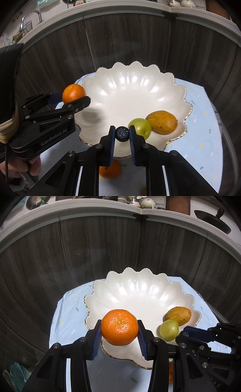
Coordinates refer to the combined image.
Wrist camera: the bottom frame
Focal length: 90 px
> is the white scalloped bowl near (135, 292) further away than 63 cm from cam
No.
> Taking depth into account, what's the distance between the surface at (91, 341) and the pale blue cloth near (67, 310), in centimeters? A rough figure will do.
~21 cm
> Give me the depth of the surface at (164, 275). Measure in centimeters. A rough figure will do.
That's 27 cm.
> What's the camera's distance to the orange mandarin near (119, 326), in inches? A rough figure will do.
About 3 in.
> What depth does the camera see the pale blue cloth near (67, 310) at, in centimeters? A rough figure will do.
Around 24 cm.
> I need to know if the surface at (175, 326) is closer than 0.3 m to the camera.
Yes.
